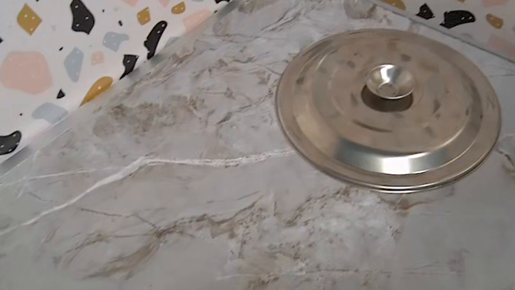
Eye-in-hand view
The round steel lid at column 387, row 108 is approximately 0.26m in width.
